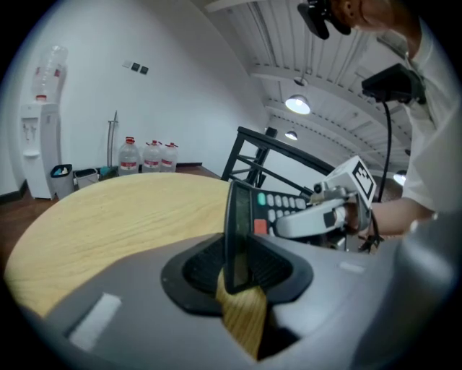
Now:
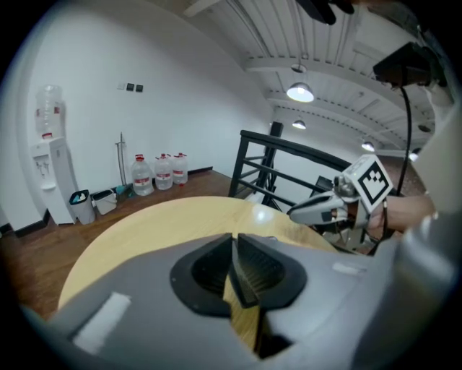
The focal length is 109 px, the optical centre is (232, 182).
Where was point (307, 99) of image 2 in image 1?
[304, 111]
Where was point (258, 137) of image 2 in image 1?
[254, 135]
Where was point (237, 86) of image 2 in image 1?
[239, 88]
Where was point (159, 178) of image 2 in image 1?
[146, 165]
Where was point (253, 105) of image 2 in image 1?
[251, 110]
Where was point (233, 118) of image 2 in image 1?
[229, 120]
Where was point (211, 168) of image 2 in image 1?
[200, 164]
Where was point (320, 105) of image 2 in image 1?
[314, 120]
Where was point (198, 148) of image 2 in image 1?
[190, 141]
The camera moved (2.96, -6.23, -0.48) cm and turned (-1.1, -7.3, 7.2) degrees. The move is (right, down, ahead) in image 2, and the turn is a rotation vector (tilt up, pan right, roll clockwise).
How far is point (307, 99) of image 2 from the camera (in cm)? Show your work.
Match in image 1: (304, 111)
Lens distortion: too large to triangulate
Depth ≈ 151.0 cm
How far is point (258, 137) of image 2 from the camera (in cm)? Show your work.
Match in image 1: (254, 135)
Lens distortion: small
Corrected for the turn = (254, 135) rotated by (1.1, 7.3, -7.2) degrees = (263, 128)
Parallax in y = 128 − 137 = -9 px, too small to triangulate
Depth ≈ 73.9 cm
